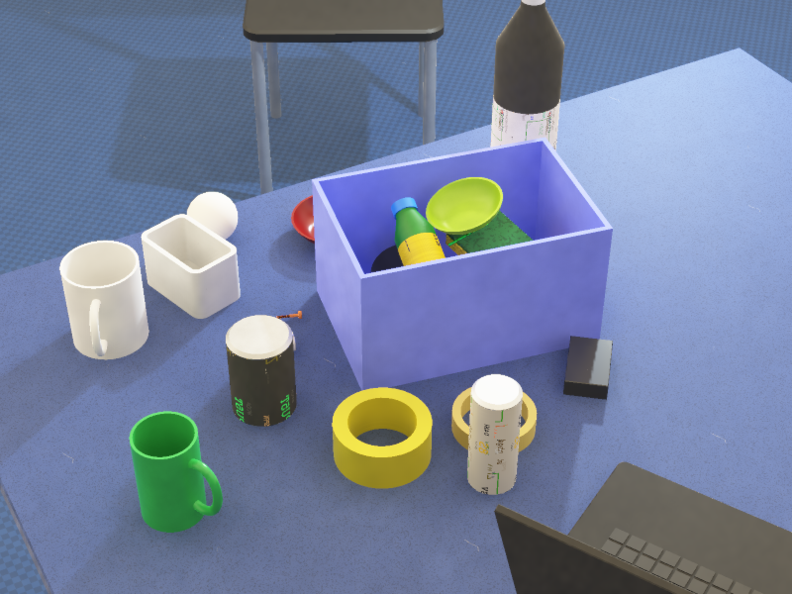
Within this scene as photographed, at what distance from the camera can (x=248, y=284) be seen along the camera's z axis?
5.967 ft

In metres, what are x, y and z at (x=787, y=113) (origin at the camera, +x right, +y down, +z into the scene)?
(0.586, -0.275, 2.137)

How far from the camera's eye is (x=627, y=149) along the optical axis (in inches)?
81.09

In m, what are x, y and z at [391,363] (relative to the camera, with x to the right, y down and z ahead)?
(-0.005, 0.077, 1.647)

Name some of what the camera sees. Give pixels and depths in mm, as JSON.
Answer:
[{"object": "mug", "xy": [171, 476], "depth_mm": 1445}, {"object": "box", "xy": [588, 367], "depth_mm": 1663}]

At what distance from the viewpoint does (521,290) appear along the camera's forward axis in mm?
1641

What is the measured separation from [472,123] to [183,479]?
2324mm

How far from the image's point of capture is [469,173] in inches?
69.42

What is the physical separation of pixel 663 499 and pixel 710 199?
0.586 metres

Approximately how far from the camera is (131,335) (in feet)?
5.579

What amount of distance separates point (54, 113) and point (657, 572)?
2635 millimetres

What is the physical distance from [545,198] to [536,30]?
211 millimetres

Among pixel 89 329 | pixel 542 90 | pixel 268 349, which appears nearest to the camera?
pixel 268 349

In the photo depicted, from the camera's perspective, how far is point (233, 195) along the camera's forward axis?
11.170 feet

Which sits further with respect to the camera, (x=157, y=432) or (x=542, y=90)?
(x=542, y=90)

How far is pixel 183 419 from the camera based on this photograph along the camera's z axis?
1.477m

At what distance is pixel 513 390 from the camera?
1469 mm

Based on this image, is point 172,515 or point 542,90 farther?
point 542,90
